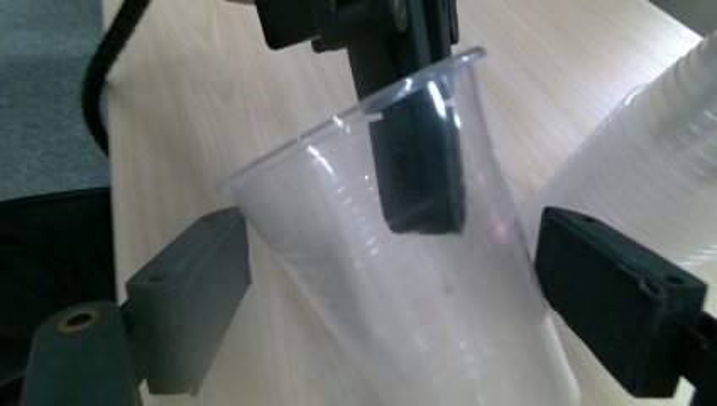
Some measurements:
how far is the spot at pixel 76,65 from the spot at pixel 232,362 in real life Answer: My estimate is 54.1 in.
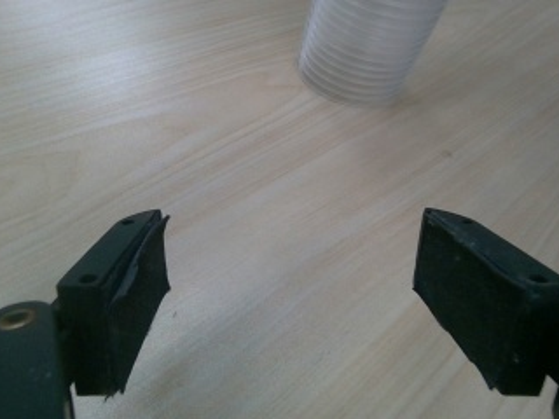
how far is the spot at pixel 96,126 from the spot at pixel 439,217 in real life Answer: My estimate is 6.5 in.
